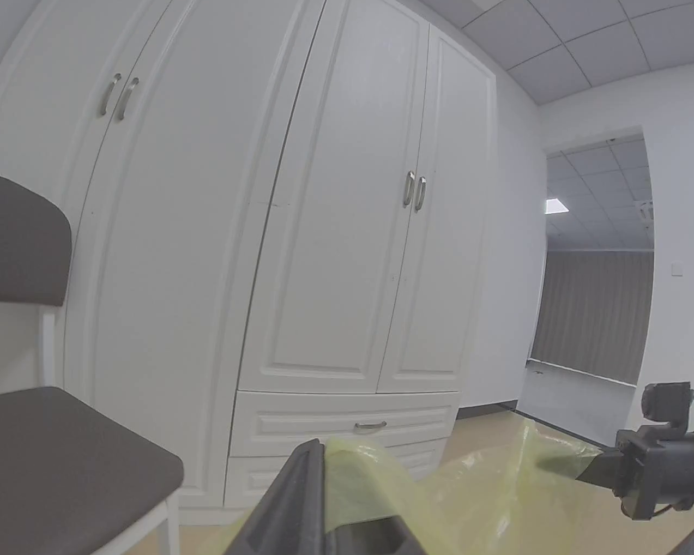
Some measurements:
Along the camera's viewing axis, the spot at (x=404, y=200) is 81 centimetres out.
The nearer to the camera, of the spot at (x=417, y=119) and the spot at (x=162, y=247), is the spot at (x=162, y=247).
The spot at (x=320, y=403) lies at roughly 69 centimetres from the camera.
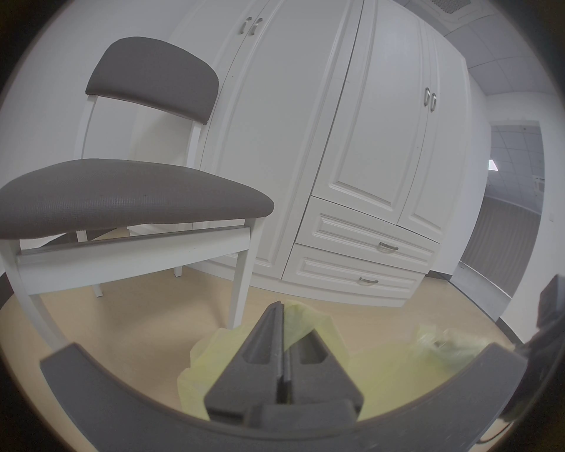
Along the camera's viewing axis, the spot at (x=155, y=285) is 46 centimetres out.
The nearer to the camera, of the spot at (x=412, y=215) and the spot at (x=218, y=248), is the spot at (x=218, y=248).
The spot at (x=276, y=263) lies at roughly 60 centimetres from the camera.
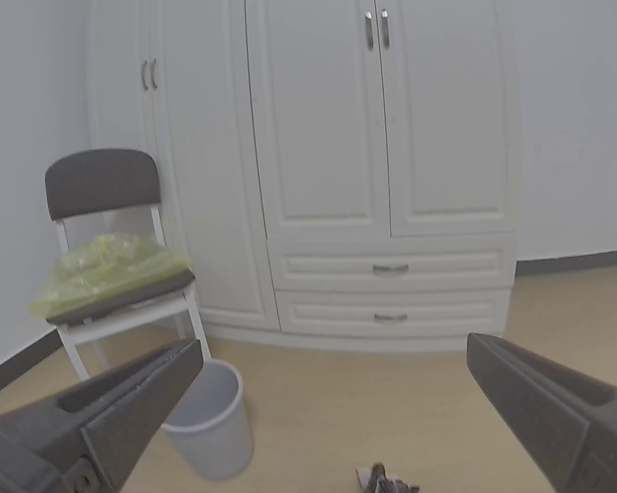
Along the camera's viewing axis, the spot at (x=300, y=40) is 70 centimetres out.
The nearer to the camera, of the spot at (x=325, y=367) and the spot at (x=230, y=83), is the spot at (x=230, y=83).
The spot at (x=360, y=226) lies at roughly 86 centimetres from the camera.
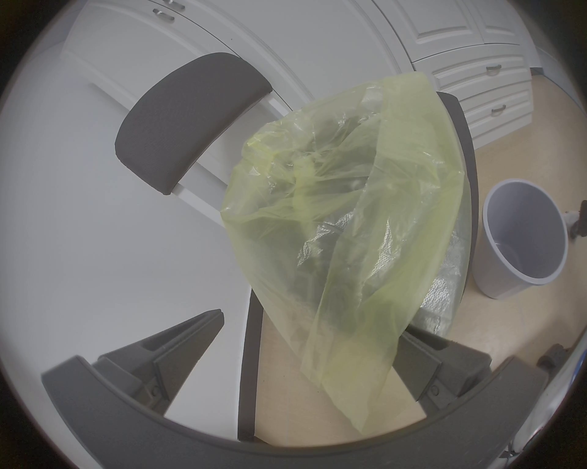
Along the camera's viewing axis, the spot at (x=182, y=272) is 56 centimetres out.
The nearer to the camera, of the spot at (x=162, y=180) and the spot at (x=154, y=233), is the spot at (x=162, y=180).
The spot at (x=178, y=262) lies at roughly 56 centimetres from the camera.
